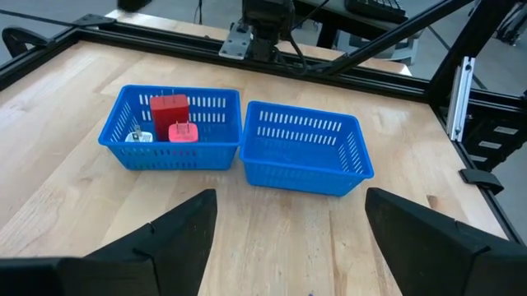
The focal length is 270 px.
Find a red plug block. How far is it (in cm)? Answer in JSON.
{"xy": [169, 106], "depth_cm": 32.8}
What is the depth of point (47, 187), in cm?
29.0
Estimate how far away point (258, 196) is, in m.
0.32
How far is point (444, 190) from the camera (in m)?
0.37
